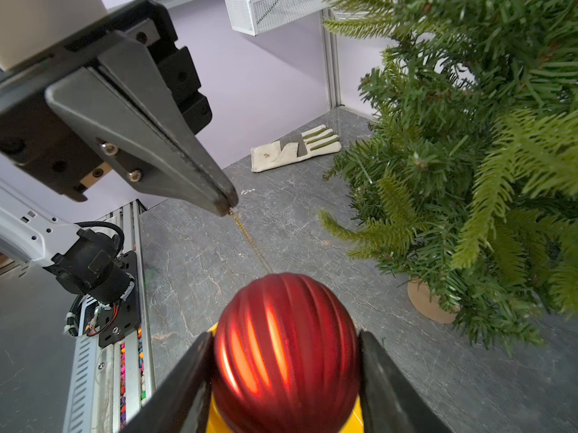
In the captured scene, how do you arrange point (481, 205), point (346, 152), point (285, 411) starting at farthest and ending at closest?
point (346, 152) → point (481, 205) → point (285, 411)

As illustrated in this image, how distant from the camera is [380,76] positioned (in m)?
0.153

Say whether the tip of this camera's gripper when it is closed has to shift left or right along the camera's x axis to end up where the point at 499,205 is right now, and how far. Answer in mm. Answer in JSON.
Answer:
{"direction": "right", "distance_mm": 118}

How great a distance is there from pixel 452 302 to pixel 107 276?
0.521m

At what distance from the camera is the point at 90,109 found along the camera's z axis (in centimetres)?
8.7

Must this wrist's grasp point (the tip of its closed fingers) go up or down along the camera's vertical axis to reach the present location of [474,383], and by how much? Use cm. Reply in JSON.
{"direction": "down", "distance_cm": 13.1}

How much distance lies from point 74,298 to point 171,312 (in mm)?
257

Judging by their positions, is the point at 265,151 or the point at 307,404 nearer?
the point at 307,404

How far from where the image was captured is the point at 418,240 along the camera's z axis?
8.04 inches

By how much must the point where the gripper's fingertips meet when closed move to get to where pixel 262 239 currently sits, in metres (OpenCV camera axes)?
(-0.053, -0.004, 0.412)

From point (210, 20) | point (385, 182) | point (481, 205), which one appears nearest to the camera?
point (481, 205)

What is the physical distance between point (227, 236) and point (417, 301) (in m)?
0.375

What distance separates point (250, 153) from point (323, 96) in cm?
32.8

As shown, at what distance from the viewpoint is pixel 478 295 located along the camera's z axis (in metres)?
0.157

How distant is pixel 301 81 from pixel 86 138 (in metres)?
0.781

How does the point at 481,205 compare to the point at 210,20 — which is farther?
the point at 210,20

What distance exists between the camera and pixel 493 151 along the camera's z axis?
0.147 m

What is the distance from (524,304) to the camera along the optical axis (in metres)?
0.142

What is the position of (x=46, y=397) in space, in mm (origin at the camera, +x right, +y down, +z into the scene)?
(-391, 272, 386)

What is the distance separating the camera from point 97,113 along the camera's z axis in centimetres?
8.7

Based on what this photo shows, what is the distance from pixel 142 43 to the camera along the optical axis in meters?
0.114

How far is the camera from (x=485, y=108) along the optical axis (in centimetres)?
16.6

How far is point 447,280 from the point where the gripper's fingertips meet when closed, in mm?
134

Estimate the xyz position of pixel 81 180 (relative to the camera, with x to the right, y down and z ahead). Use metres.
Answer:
(-0.105, -0.017, 0.119)

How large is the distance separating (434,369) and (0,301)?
0.893 m

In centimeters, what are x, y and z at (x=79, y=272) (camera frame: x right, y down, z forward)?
(-34.1, 8.4, 38.7)

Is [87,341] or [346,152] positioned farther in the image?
[87,341]
